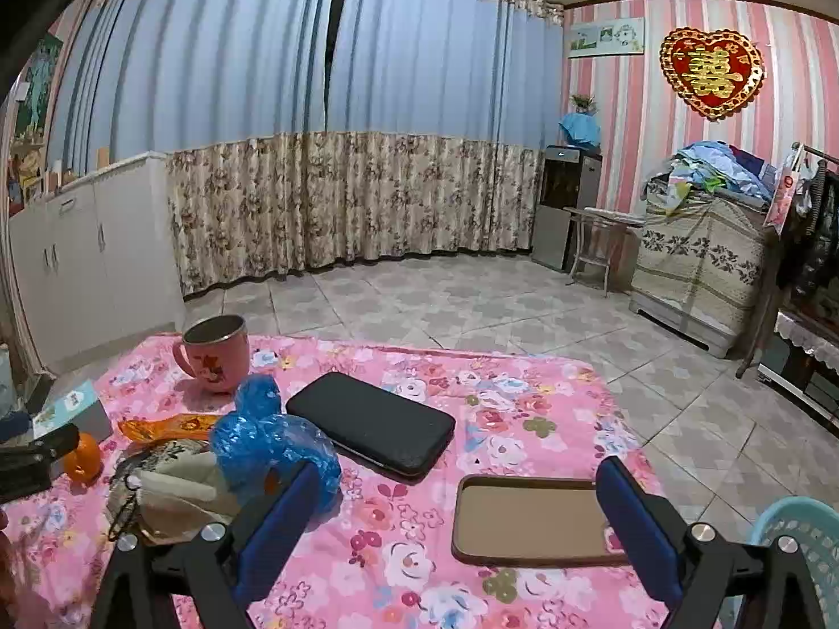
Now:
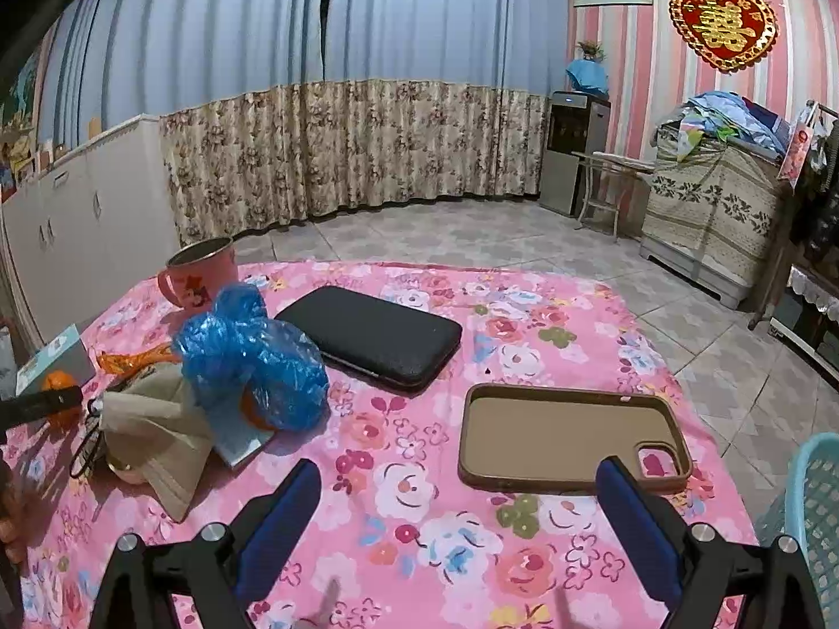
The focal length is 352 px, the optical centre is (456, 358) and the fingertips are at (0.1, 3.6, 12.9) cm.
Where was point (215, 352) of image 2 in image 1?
[248, 452]
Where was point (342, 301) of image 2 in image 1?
[348, 390]
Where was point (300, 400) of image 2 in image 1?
[319, 489]
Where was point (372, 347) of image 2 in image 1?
[376, 439]
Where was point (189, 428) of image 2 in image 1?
[223, 509]
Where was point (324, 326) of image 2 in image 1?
[333, 415]
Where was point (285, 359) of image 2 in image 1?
[306, 455]
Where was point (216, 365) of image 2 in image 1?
[249, 463]
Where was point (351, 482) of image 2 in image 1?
[364, 558]
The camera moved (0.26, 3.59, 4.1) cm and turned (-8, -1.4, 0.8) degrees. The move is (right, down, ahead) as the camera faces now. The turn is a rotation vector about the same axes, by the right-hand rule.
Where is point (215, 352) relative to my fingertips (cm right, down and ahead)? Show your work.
In image 1: (248, 452)
Lens distortion: too large to triangulate
Depth ≈ 15.2 cm
Right of the camera ≈ -12.6 cm
Down from the camera ≈ -0.3 cm
From the fingertips = (right, down, depth) - fingertips = (-12.6, -0.3, 15.2) - (0.1, 3.6, 12.9) = (-12.7, -3.9, 2.3) cm
Between the fingers? no
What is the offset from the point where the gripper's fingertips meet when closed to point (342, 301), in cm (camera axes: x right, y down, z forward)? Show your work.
In image 1: (348, 390)
Lens distortion: too large to triangulate
Depth ≈ 29.6 cm
Right of the camera ≈ -10.1 cm
Down from the camera ≈ -5.0 cm
From the fingertips = (right, down, depth) - fingertips = (-10.1, -5.0, 29.6) - (0.1, 3.6, 12.9) = (-10.2, -8.6, 16.7) cm
Between the fingers? no
